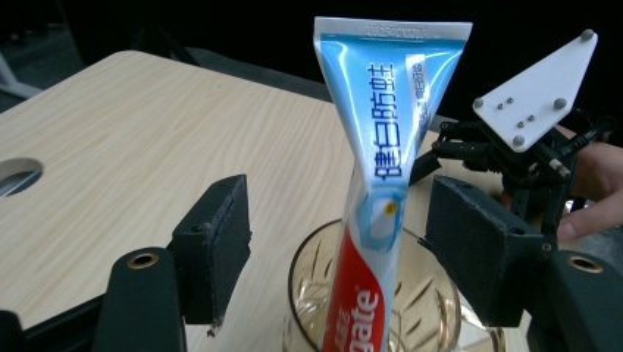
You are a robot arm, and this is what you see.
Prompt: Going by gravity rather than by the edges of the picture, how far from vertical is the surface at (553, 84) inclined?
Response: Approximately 45 degrees.

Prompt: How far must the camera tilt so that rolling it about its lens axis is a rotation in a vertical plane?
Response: Approximately 46 degrees.

